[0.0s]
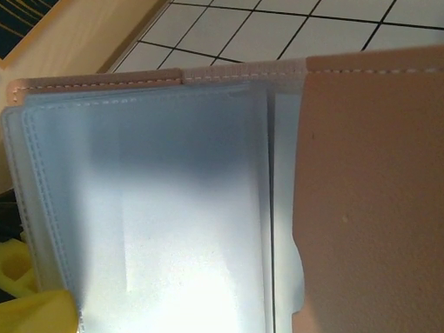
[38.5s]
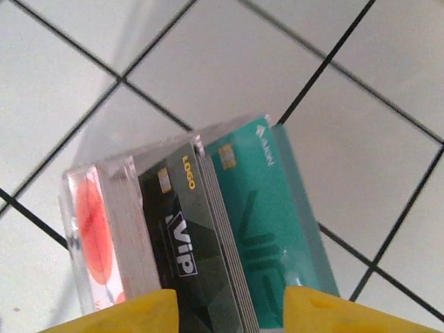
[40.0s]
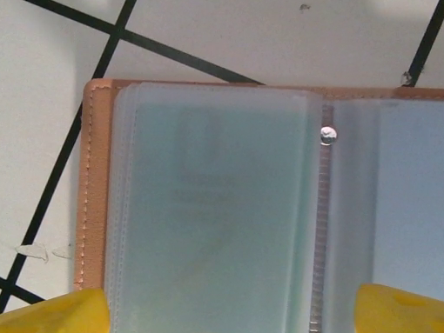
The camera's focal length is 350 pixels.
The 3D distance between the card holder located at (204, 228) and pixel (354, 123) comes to 0.060 m.
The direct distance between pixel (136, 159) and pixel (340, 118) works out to 0.069 m.
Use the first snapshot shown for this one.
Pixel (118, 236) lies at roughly 0.088 m from the camera.
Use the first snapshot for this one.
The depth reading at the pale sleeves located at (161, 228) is 0.086 m.
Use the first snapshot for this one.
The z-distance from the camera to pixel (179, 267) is 0.089 m.
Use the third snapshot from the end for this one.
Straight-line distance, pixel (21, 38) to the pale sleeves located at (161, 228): 0.635 m.
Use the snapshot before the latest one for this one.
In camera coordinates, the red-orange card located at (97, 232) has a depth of 0.159 m.
